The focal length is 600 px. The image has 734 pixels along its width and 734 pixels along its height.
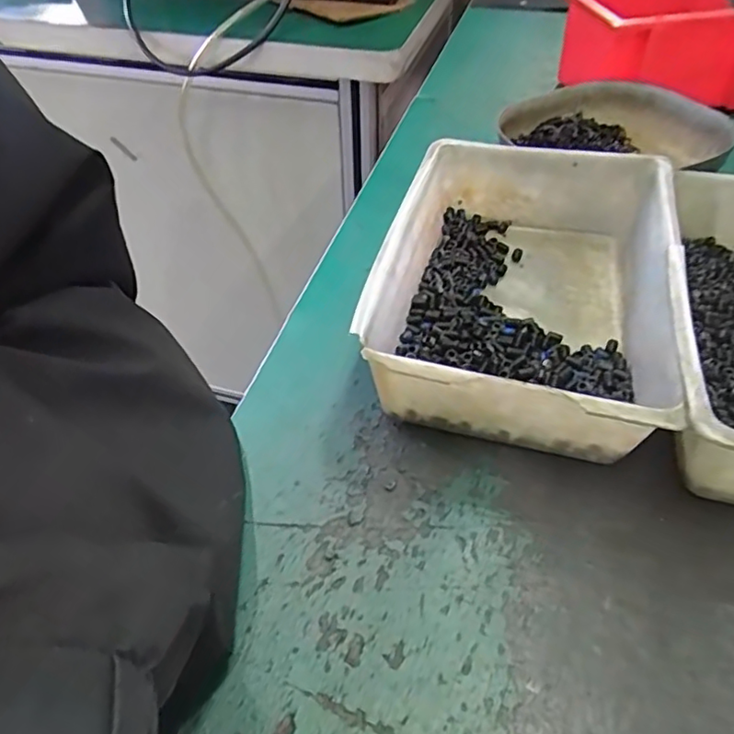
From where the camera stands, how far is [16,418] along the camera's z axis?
0.19 metres

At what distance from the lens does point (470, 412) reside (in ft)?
0.87

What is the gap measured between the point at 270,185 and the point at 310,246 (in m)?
0.10

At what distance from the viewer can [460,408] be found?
0.27 m

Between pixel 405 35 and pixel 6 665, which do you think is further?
pixel 405 35

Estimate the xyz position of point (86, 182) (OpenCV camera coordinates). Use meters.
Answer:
(-0.117, -0.077, 0.253)

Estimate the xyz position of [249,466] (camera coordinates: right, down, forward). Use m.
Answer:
(-0.054, 0.046, 0.277)

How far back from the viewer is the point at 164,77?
0.68 meters

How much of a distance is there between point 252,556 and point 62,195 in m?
0.17

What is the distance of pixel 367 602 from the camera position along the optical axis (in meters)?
0.23

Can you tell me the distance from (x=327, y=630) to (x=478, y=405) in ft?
0.36

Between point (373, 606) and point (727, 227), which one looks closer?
point (373, 606)

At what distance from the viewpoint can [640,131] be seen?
0.47 m

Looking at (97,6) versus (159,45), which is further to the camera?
(97,6)

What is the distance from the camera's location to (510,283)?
1.206 feet

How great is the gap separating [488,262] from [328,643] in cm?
24.0

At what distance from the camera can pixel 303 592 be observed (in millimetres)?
238

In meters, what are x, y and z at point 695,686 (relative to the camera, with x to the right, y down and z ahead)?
(0.114, 0.110, 0.208)

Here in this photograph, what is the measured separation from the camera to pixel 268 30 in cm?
63.7

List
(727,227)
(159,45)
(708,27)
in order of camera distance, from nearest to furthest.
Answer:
(727,227)
(708,27)
(159,45)

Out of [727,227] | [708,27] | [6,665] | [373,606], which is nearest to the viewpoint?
[6,665]

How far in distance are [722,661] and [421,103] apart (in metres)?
0.49

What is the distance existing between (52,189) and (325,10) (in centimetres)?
54.1
